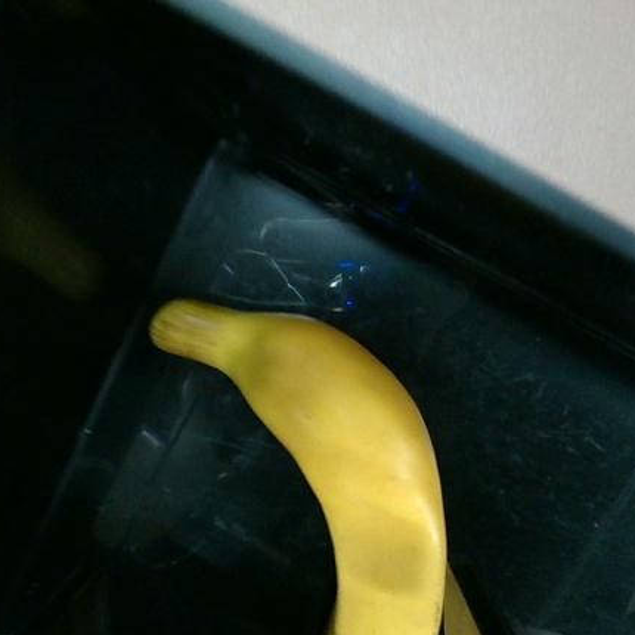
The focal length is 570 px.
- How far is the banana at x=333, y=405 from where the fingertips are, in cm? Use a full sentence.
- Right now, the banana at x=333, y=405 is 5.4 cm from the gripper tips.
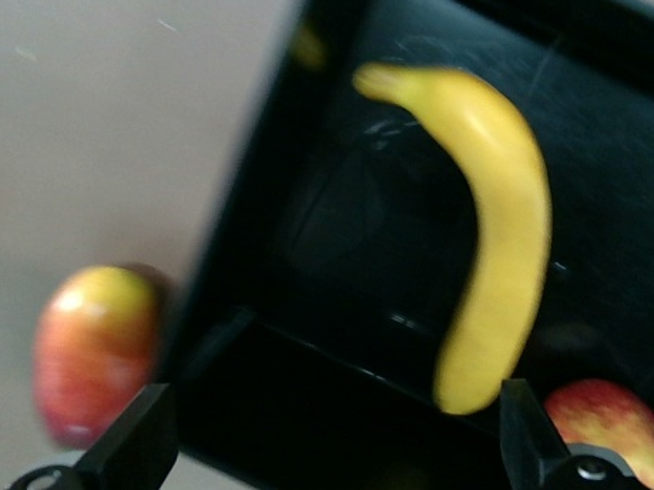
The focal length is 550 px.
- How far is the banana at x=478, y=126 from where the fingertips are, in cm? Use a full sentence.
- Right now, the banana at x=478, y=126 is 13.5 cm from the gripper tips.
